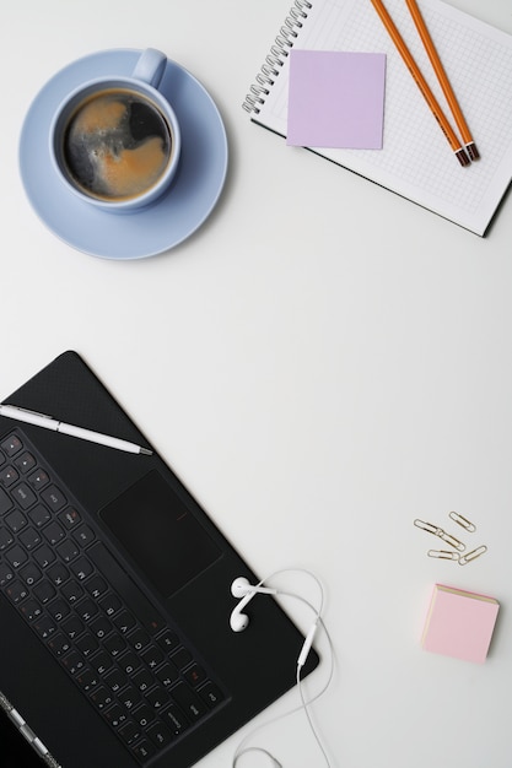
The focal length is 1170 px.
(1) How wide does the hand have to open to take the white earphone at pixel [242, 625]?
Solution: ~7.2 cm
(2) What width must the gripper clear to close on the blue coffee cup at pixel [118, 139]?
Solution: ~9.5 cm
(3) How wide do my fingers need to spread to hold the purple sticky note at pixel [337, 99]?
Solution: ~7.6 cm
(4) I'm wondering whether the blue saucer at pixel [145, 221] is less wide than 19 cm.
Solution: Yes
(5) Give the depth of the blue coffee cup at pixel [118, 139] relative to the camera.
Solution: ~85.6 cm
